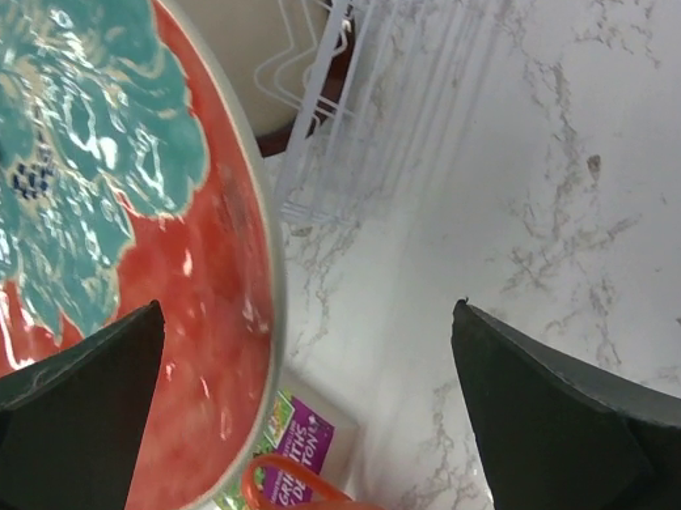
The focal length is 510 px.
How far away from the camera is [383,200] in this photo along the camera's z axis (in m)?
0.400

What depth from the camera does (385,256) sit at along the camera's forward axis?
1.276 ft

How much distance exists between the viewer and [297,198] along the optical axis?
46.8 centimetres

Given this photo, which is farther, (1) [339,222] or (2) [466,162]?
(1) [339,222]

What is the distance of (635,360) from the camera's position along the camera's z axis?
27.1 centimetres

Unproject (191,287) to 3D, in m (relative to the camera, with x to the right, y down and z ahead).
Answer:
(-0.047, 0.010, 0.161)

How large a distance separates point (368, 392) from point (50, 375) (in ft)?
1.009

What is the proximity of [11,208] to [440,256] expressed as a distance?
0.257 meters

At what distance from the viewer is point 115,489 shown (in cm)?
11.0

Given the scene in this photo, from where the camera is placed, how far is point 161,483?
0.172m

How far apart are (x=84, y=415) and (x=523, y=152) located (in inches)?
11.91

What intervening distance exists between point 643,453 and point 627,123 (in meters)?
0.275

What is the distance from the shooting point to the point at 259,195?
0.126 m

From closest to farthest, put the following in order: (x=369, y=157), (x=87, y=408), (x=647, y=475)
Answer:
(x=647, y=475), (x=87, y=408), (x=369, y=157)

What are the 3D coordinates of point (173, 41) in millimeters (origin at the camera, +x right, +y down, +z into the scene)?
(-45, -58, 135)

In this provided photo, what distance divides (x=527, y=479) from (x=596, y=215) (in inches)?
9.13

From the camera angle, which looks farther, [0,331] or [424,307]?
[424,307]

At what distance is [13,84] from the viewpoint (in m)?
0.194

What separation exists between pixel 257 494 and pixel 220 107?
265mm

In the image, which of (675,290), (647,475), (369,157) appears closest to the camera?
(647,475)

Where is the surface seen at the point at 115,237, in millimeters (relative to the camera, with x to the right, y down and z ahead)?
(-84, -7, 187)

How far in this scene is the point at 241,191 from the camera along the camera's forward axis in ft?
0.434

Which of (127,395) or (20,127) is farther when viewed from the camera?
(20,127)
